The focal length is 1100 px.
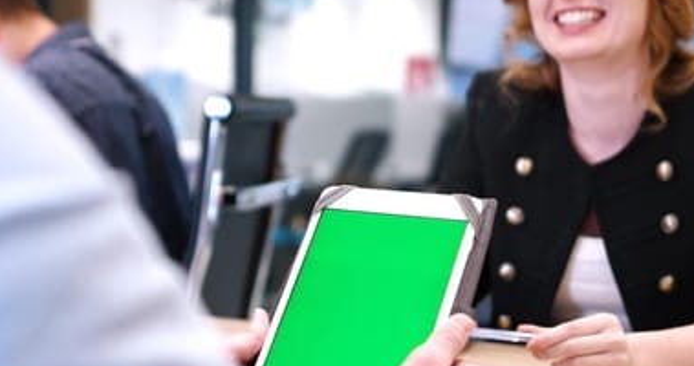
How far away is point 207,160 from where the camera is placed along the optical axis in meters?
1.68

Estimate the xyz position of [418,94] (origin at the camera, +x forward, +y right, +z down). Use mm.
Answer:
(4999, 320, -400)

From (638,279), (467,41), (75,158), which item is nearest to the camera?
(75,158)

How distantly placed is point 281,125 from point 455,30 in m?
2.67

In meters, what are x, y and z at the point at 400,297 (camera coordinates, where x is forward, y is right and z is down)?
(1.03, 0.05, 0.11)

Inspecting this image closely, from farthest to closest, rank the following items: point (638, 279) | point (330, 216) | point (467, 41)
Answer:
point (467, 41) > point (638, 279) > point (330, 216)

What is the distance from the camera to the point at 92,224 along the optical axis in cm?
41

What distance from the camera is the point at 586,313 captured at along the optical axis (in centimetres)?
166

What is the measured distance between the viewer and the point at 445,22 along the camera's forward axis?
4.88m

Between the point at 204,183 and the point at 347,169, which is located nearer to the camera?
the point at 204,183

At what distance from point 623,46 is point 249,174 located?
2.88 feet

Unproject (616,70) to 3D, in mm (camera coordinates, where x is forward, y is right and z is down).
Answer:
(1689, 404, -170)

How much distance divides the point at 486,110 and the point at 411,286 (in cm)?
83

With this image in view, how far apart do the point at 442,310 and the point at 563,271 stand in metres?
0.68

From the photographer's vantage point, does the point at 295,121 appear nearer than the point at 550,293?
No

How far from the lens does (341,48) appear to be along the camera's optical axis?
5.39 meters

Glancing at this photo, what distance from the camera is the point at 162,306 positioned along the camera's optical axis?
43 centimetres

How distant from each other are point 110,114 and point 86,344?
200 centimetres

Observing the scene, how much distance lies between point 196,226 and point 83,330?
1.35 m

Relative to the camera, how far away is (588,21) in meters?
1.65

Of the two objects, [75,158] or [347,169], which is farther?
[347,169]

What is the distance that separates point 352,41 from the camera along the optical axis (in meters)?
5.36

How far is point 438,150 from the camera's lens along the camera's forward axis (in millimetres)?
4923
